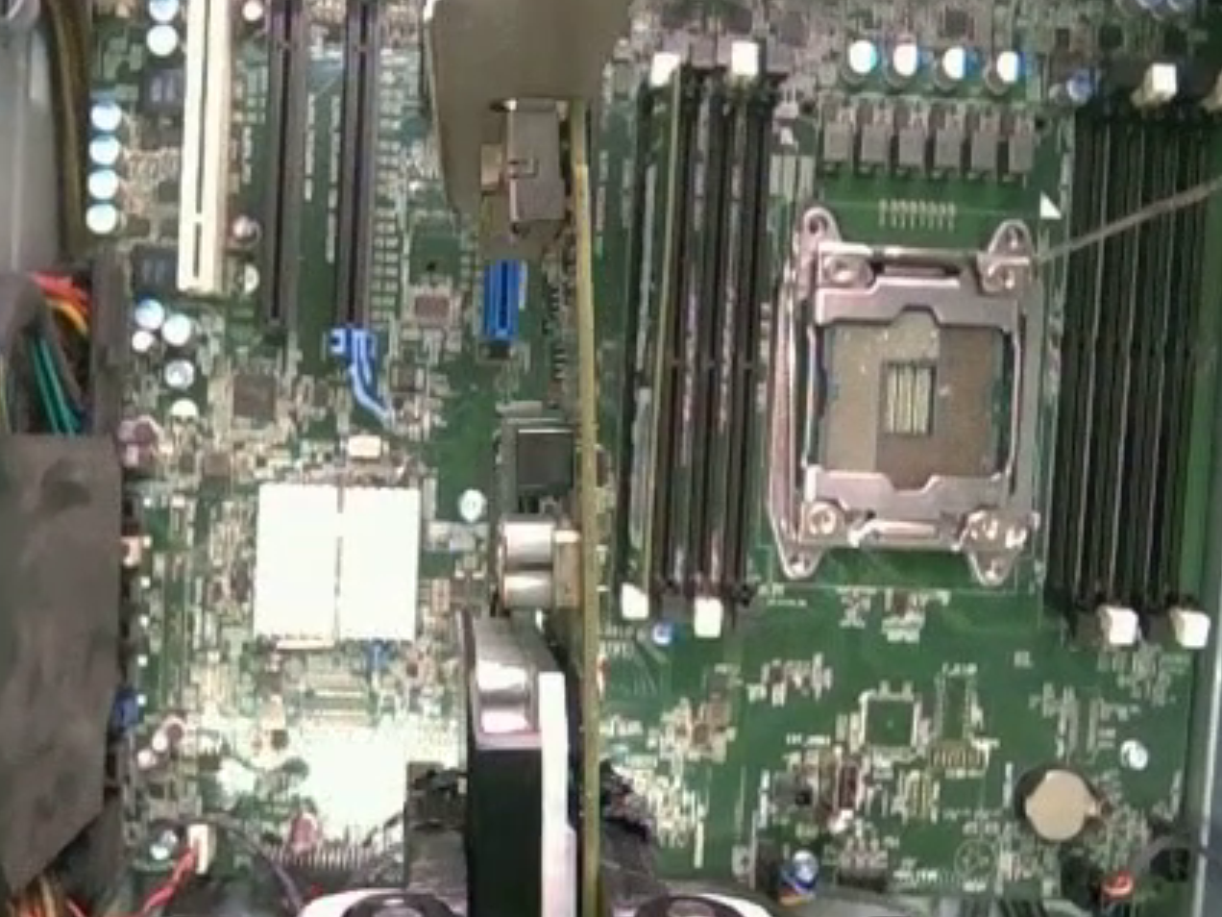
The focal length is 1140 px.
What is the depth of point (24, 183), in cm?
28.7
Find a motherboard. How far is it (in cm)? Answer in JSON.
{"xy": [906, 431], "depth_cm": 31.8}
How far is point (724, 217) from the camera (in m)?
0.314
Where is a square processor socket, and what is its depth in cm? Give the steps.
Position in the image: (906, 359)
Opposite edges: (899, 548), (912, 248)
Size in the image = √((912 − 899)² + (548 − 248)²) = 300 px
Actual size ≈ 8.4 cm
Depth = focal length × actual size / size in the image = 1140 × 8.4 / 300 = 31.9 cm
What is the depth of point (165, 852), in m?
0.320
